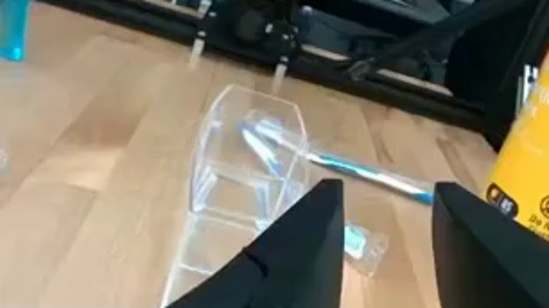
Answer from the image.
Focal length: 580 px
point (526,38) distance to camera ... 73.5 cm
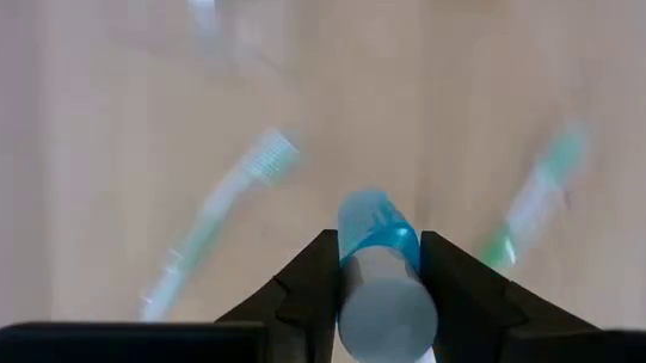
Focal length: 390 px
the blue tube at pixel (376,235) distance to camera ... 10.6 cm
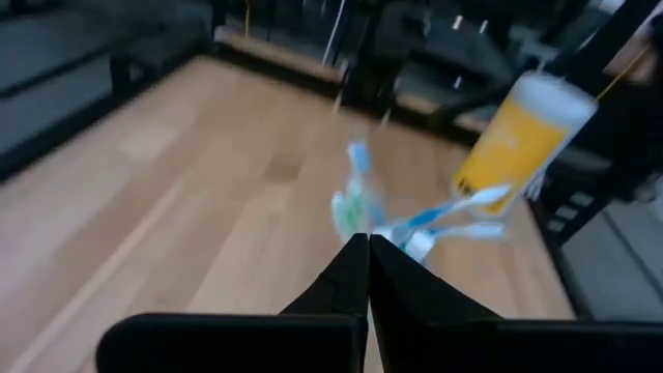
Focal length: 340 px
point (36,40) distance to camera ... 209.3 cm
